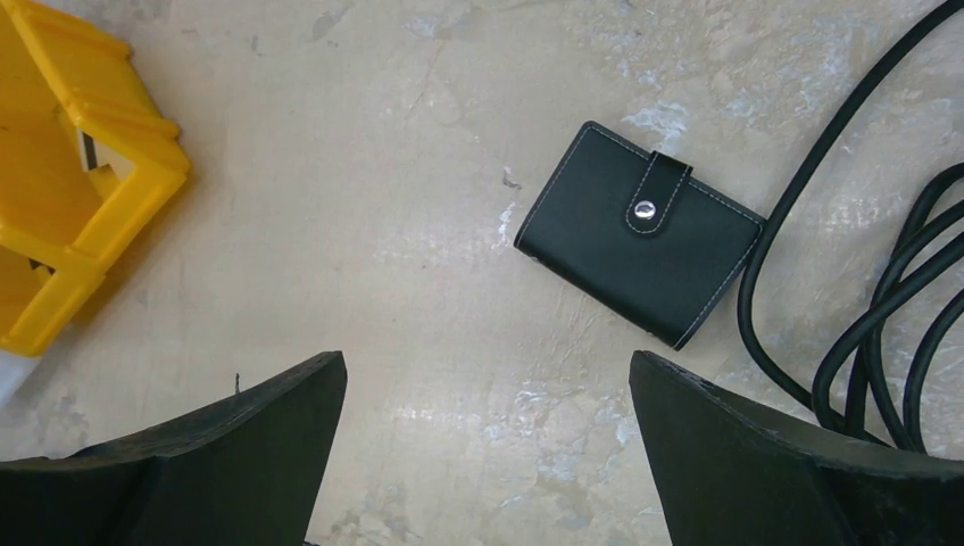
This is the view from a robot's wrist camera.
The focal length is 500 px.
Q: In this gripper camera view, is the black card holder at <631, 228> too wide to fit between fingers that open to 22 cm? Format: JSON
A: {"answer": false}
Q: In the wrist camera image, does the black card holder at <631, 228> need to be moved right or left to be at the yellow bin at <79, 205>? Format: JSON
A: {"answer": "left"}
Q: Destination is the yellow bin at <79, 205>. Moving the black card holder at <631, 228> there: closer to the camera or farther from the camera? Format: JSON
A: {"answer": "farther"}
